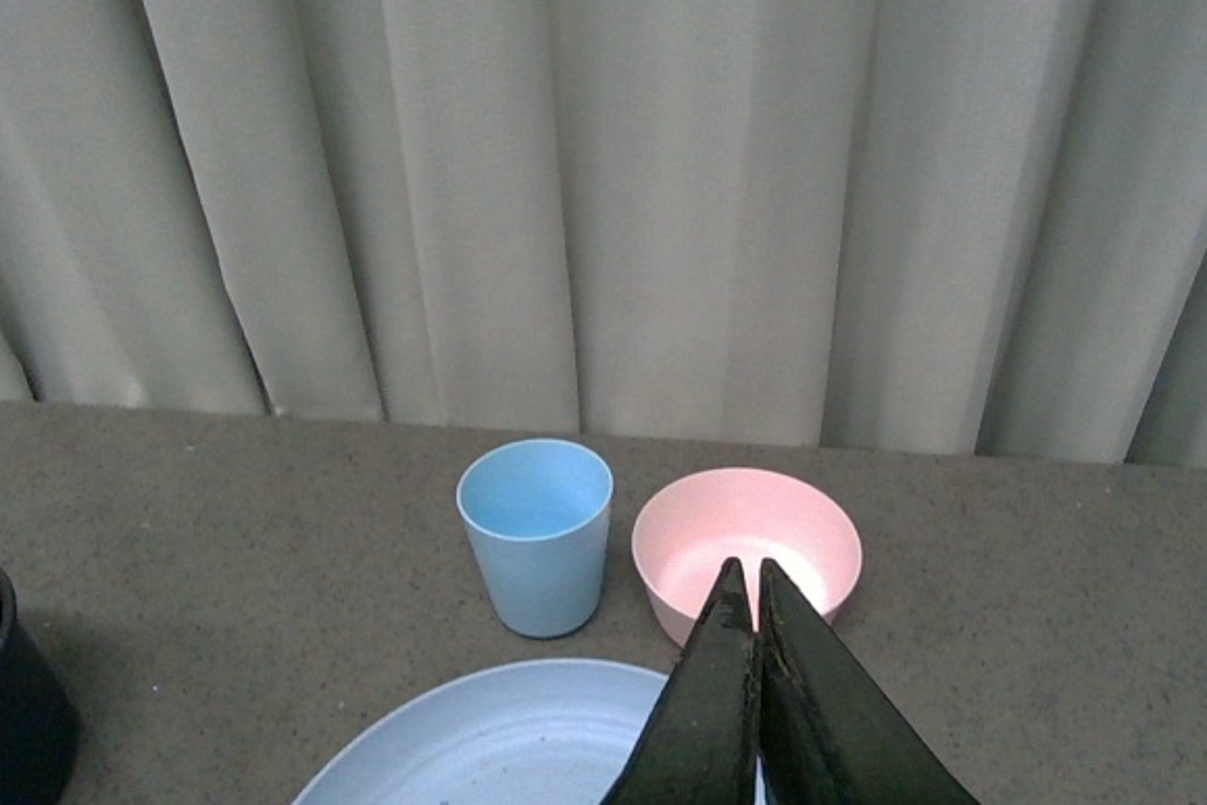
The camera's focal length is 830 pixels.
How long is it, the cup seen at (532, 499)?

Probably 102mm.

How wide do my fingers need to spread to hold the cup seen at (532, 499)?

Around 64mm across.

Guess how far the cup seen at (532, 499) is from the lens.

Roughly 449mm.

